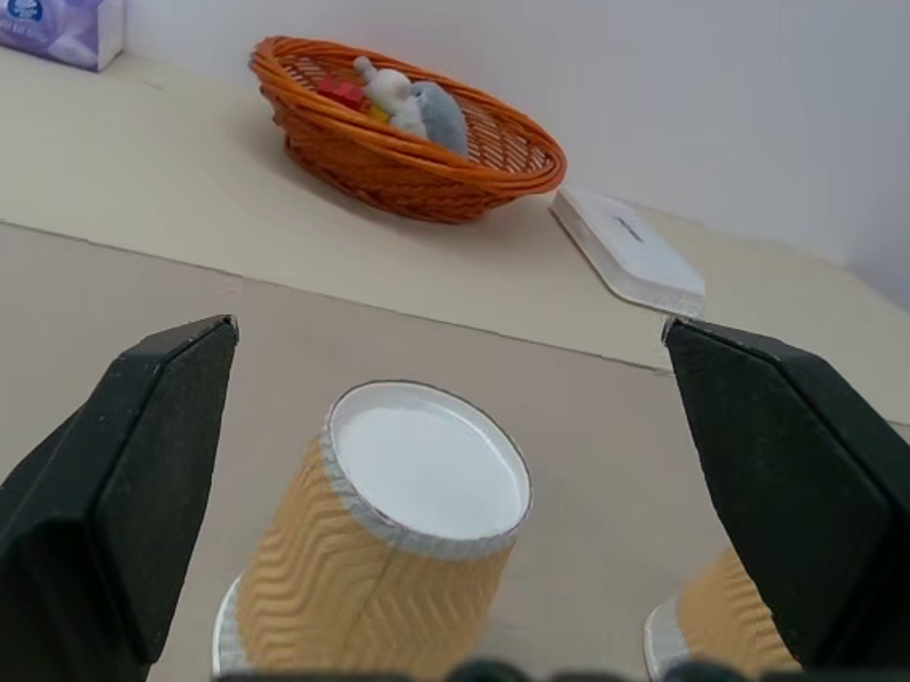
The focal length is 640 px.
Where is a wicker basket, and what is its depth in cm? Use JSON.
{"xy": [381, 164], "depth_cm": 46.4}
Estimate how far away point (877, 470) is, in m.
0.061
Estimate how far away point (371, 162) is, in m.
0.467
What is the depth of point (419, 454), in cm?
15.3
